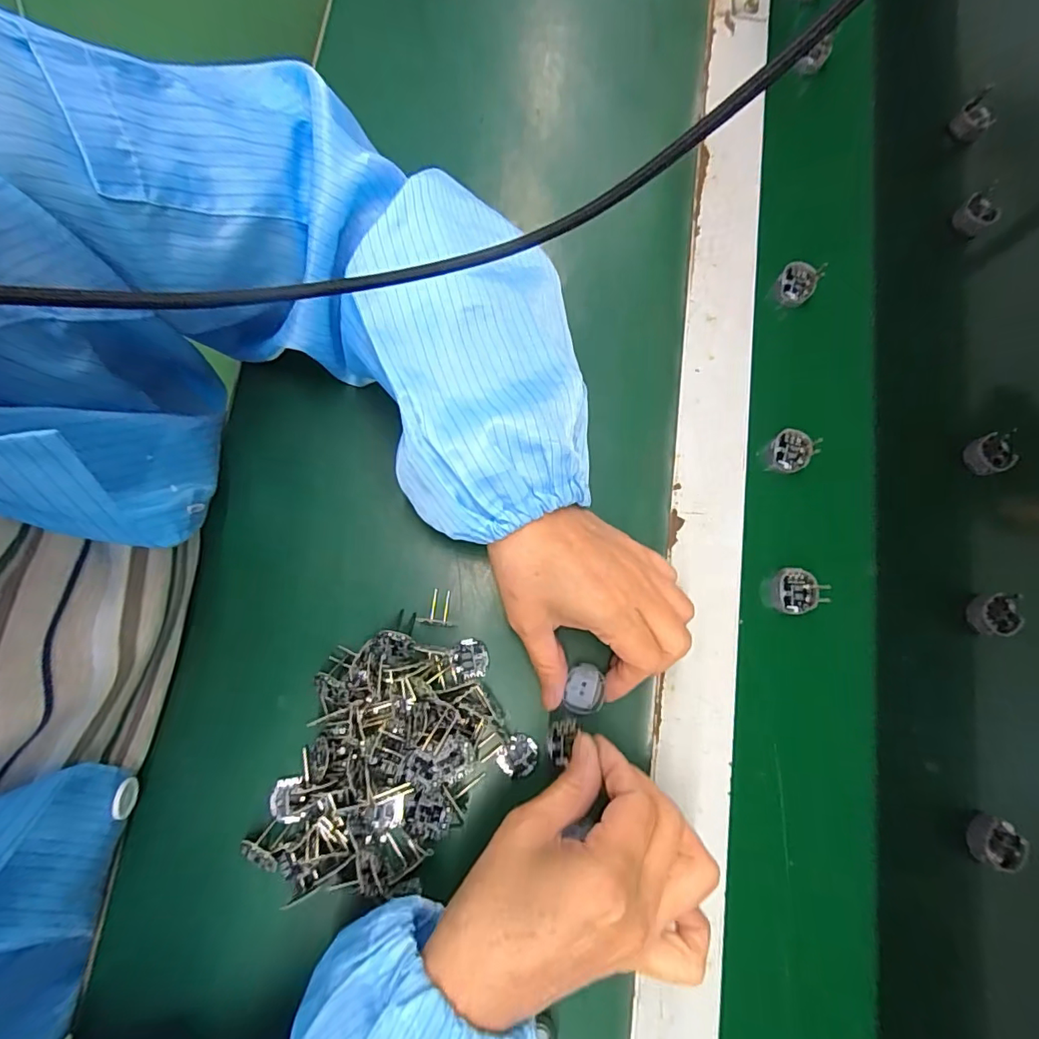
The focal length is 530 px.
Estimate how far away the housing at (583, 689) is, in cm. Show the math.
Edge pixels: (583, 662), (583, 715)
Actual span ≈ 3.2 cm
Span in the image = 715 − 662 = 53 px
Distance from the camera = focal length × actual span / span in the image = 530 × 3.2 / 53 = 32.0 cm
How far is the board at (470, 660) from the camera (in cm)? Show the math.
Edge pixels: (470, 638), (470, 680)
Actual span ≈ 2.6 cm
Span in the image = 680 − 638 = 42 px
Distance from the camera = focal length × actual span / span in the image = 530 × 2.6 / 42 = 32.8 cm
